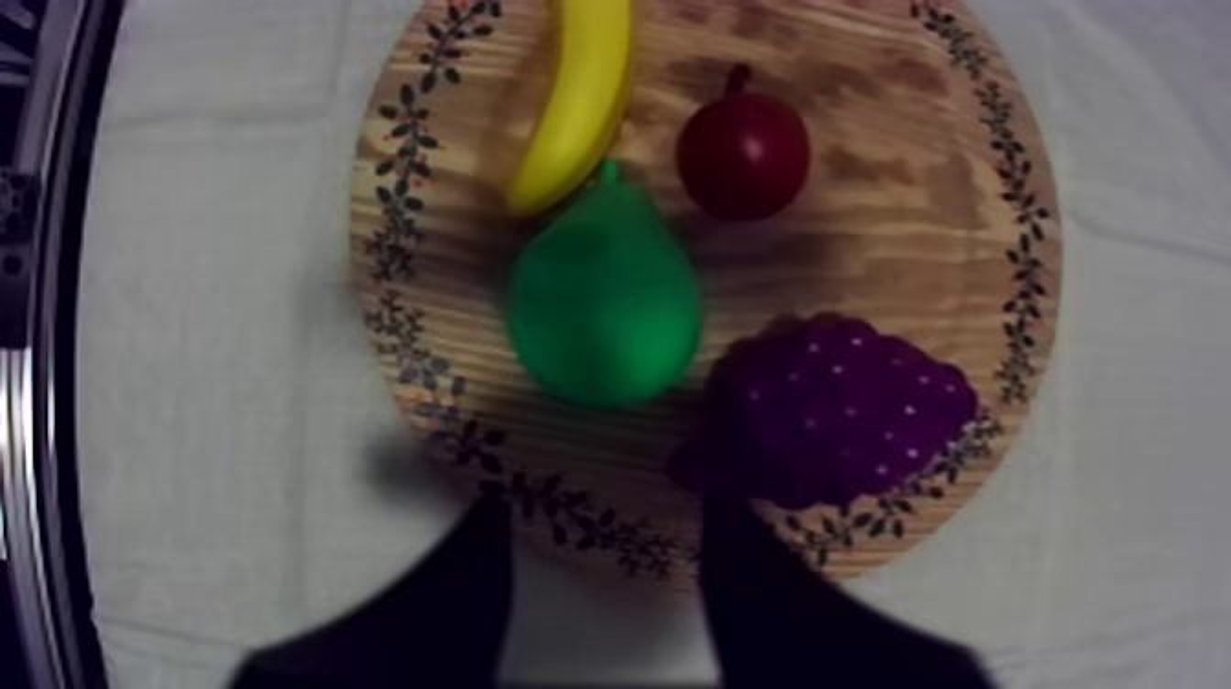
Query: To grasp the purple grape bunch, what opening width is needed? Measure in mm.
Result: 82 mm.
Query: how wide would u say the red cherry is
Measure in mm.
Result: 45 mm.
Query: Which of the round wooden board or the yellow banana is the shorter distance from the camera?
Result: The yellow banana.
